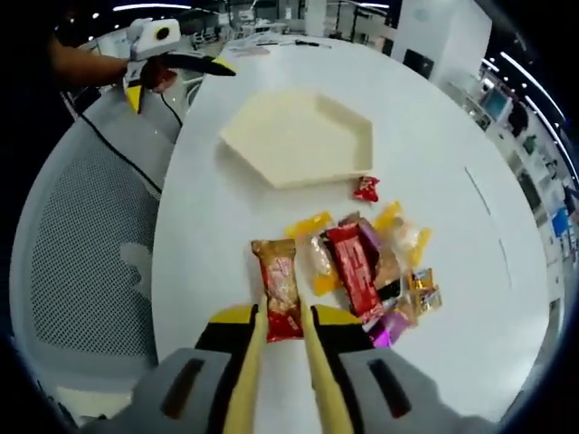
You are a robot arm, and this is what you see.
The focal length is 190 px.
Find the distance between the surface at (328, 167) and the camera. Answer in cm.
Maybe 22.9 centimetres.
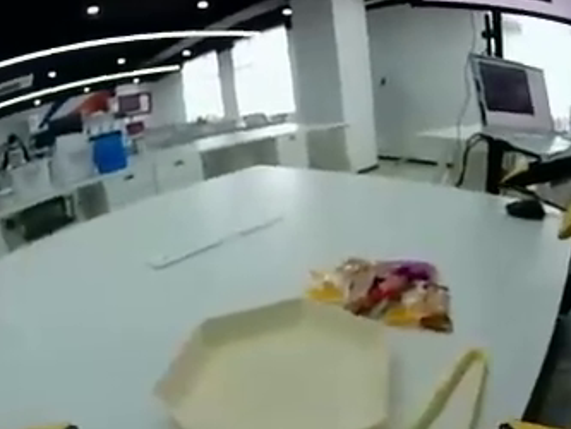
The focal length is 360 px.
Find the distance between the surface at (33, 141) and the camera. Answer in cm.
Maybe 553.1 centimetres.
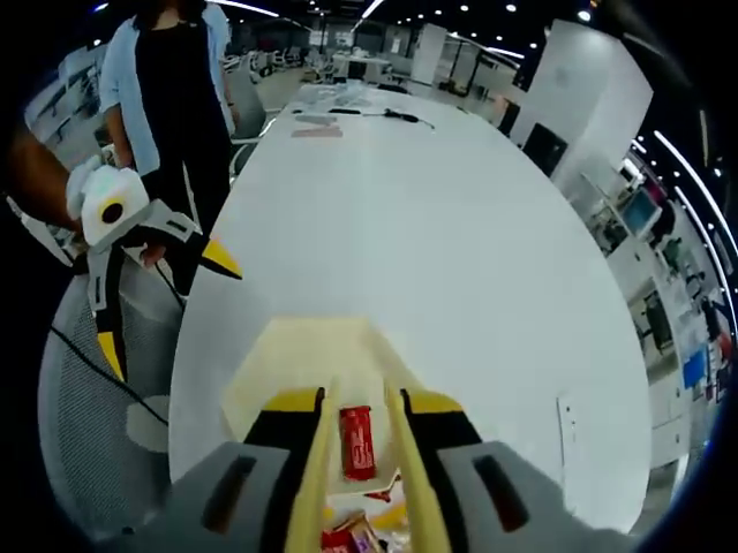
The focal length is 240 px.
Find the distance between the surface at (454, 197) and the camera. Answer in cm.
Maybe 51.2 centimetres.
